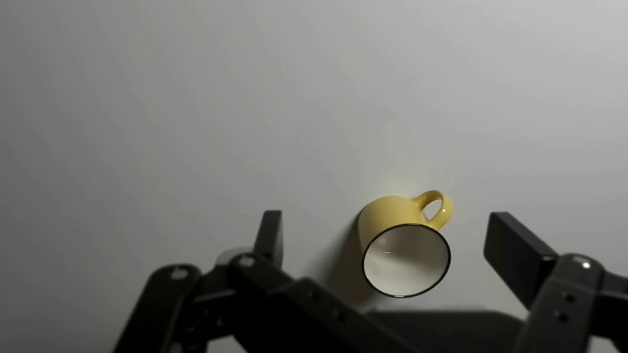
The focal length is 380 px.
Is the surface at <518, 69> further back in the scene than the surface at <160, 272>? Yes or no? Answer: yes
quick q: the surface at <614, 154> under 40 in from the cam? Yes or no? Answer: yes
Where along the depth axis is the cup at <388, 215>, counting from the camera? Answer: 16.3 in
Camera distance of the surface at <154, 171>? Answer: 17.8 in
How far back from the lens is the surface at <31, 92>? Answer: 16.1 in
